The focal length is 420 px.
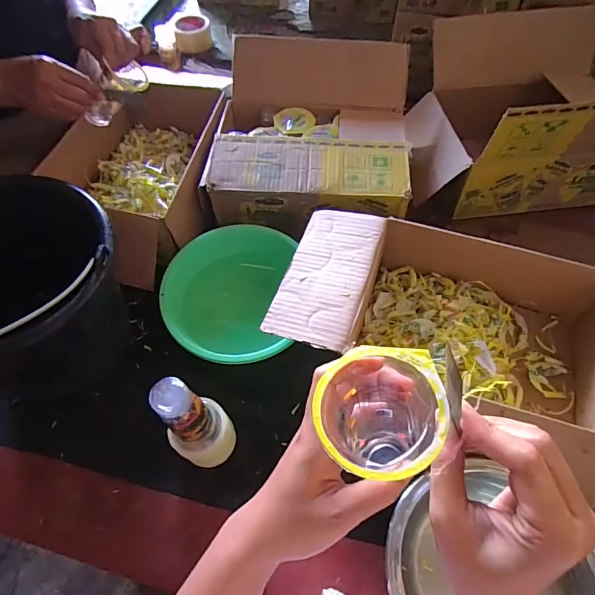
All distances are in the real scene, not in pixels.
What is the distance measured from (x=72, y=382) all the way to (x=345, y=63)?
722 millimetres

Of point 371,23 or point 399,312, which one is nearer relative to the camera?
point 399,312

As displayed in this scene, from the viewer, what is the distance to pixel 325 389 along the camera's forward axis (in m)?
0.24

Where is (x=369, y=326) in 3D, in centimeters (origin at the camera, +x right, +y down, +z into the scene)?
(11.3, 4.6, 66.0)

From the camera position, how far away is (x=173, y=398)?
16.95 inches

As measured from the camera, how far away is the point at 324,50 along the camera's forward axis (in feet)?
2.55

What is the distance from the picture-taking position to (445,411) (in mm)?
223

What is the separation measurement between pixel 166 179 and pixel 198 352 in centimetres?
39.5

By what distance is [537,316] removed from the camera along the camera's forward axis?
2.200 ft

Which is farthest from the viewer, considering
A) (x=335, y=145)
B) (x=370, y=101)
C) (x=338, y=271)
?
(x=370, y=101)

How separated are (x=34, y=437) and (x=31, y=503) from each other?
9.1cm

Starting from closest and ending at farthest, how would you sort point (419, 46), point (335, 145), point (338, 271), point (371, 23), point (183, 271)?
1. point (338, 271)
2. point (183, 271)
3. point (335, 145)
4. point (419, 46)
5. point (371, 23)

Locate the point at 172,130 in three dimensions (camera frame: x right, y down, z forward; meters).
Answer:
(-0.267, -0.357, 0.891)

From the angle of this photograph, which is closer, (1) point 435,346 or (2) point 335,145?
(1) point 435,346

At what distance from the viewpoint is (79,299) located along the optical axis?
0.45 m

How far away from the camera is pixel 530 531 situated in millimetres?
186

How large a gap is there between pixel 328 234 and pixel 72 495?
494mm

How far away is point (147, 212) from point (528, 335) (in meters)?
0.67

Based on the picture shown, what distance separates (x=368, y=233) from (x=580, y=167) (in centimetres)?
42.0

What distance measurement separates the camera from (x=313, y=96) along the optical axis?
79.9cm

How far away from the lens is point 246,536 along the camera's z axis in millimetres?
241

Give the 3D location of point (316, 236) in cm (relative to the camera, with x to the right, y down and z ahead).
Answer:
(2.9, -9.3, 63.3)

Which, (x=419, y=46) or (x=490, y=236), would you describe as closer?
(x=490, y=236)
